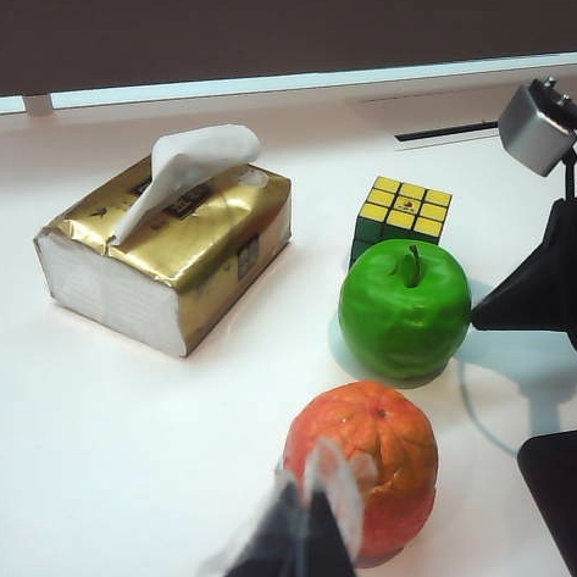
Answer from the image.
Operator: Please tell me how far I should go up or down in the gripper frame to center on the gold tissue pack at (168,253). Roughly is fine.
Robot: The gripper's vertical error to the gold tissue pack at (168,253), expressed in its own frame, is 6 cm down.
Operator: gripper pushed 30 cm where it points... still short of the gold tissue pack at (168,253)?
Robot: No
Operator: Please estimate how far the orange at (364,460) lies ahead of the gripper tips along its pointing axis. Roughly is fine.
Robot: The orange at (364,460) lies ahead of the gripper tips, along the gripper axis, by 10 cm.
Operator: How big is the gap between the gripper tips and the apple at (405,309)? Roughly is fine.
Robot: The Euclidean distance from the gripper fingertips to the apple at (405,309) is 21 cm.
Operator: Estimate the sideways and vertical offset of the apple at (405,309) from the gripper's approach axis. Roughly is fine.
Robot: To line the gripper up with the apple at (405,309) in its own frame, it should move 3 cm right and 8 cm down.
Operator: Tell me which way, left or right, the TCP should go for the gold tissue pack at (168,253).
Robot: Relative to the end effector, the gold tissue pack at (168,253) falls on the left.
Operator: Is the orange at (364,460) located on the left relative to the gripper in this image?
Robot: No
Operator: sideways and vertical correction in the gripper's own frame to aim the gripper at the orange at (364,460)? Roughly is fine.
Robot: To center the orange at (364,460) on the tool axis, the gripper moves 1 cm right and 9 cm down.
